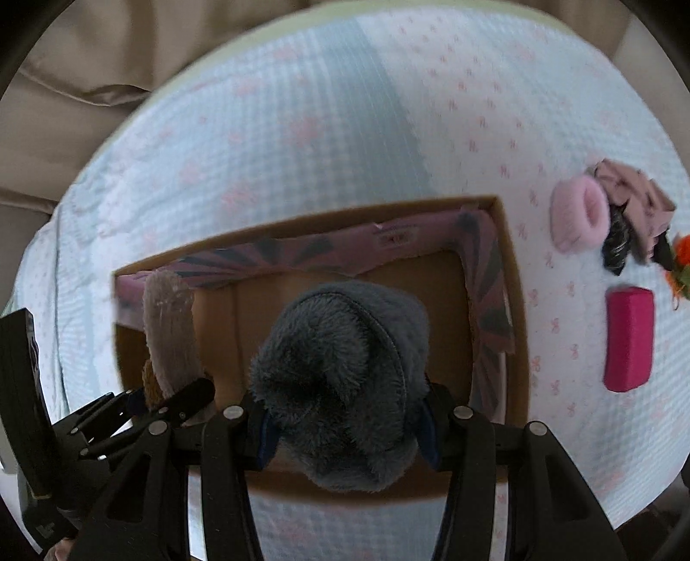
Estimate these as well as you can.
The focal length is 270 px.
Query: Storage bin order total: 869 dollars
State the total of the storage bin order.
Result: The storage bin order total is 869 dollars.
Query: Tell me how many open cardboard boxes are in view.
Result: There is one open cardboard box.
Query: Say the depth of pixel (x=378, y=186). Answer in mm. Return JSON.
Result: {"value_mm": 228}
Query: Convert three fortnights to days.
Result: 42 days
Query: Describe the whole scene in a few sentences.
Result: A gripper holds a fluffy grey fabric item over an open cardboard box that has pink patterned paper along its inner sides. The box sits on a pale blue and white patterned cloth. Several small items lie to the right, including a pink fuzzy ring and a bright pink block-like object.
Query: As seen in the photo, which lies farther from the camera: pixel (x=540, y=178) or the point @ (x=345, y=370)? Return JSON.
Result: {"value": "pixel (x=540, y=178)"}
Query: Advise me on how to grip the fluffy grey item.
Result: Close the jaws gently around a thick fold of the soft fabric so that it doesn't slip.
Query: what is distance between the point @ (x=345, y=370) and pixel (x=402, y=266)
Answer in mm. Return JSON.
Result: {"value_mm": 146}
